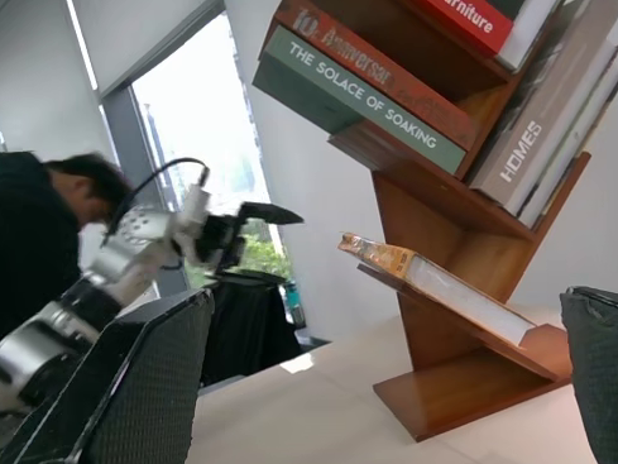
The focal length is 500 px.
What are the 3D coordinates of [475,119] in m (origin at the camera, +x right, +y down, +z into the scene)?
(0.172, -0.116, 0.508)

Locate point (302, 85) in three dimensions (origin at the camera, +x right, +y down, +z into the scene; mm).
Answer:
(-5, -140, 485)

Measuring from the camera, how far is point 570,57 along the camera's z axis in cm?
46.9

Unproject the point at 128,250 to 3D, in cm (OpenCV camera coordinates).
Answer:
(-18.0, 1.9, 51.1)

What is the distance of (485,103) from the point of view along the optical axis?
19.94 inches

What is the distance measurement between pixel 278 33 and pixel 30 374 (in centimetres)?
37.2

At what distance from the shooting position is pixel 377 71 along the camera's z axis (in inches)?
18.49

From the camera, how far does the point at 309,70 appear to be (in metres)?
0.462

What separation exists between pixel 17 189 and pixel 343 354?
1.860 ft

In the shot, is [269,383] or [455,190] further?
[269,383]

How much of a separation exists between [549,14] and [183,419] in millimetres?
517

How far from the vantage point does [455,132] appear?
489 mm

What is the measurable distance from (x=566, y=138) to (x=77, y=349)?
1.686 ft

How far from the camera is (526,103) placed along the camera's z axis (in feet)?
1.540

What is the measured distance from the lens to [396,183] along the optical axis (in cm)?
61.8

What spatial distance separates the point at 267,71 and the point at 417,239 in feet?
0.875

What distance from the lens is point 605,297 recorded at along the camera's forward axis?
0.275 feet

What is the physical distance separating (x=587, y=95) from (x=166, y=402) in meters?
0.529

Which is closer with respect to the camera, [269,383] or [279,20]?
[279,20]

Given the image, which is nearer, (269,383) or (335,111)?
(335,111)

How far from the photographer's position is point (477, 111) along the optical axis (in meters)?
0.515
